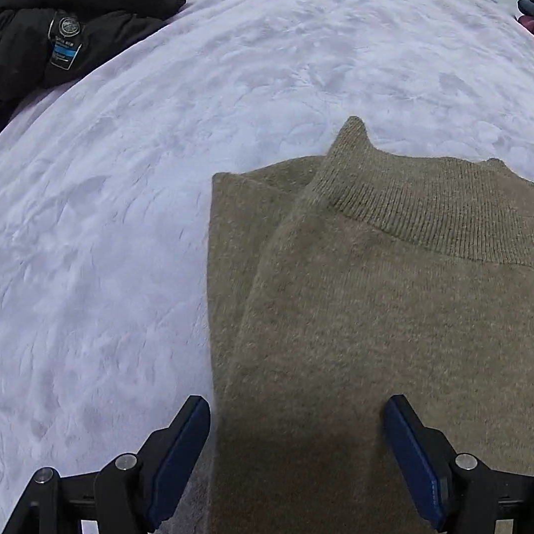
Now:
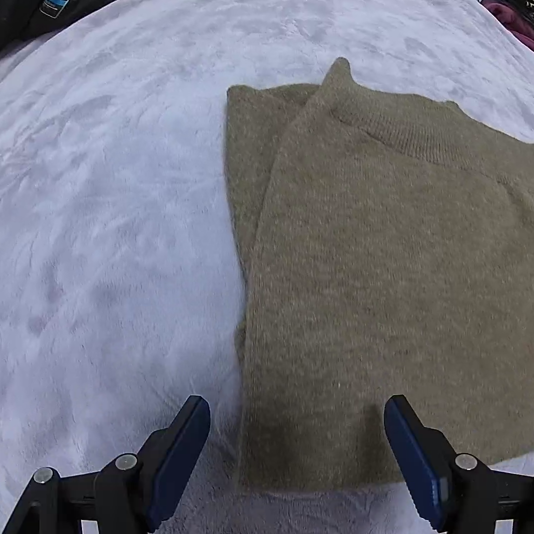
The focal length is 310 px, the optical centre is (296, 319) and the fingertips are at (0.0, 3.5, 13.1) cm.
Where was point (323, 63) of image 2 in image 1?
[337, 120]
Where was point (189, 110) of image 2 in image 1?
[177, 200]
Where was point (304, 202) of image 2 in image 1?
[283, 348]
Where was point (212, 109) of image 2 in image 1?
[201, 199]
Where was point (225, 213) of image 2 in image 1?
[206, 344]
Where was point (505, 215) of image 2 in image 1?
out of view
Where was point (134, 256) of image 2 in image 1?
[118, 383]
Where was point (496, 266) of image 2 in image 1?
[528, 405]
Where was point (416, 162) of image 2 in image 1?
[446, 262]
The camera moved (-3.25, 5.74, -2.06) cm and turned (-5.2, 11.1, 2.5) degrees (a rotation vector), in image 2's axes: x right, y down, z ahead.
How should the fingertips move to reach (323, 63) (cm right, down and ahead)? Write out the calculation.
In image 1: (337, 120)
Lens distortion: too large to triangulate
Depth by eye ≈ 18.4 cm
Right of the camera ≈ 2.2 cm
Down from the camera ≈ -20.5 cm
From the fingertips = (right, down, depth) - fingertips = (2.2, -20.5, 18.4) - (0.0, 3.5, 13.1) = (2.2, -24.0, 5.3) cm
Would closing now pinch that exact spot? no
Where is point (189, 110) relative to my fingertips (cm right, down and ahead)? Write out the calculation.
In image 1: (177, 200)
Lens distortion: too large to triangulate
Depth by eye ≈ 15.7 cm
Right of the camera ≈ -6.9 cm
Down from the camera ≈ -13.4 cm
From the fingertips = (right, down, depth) - fingertips = (-6.9, -13.4, 15.7) - (0.0, 3.5, 13.1) = (-6.9, -16.9, 2.6) cm
Would closing now pinch that exact spot? no
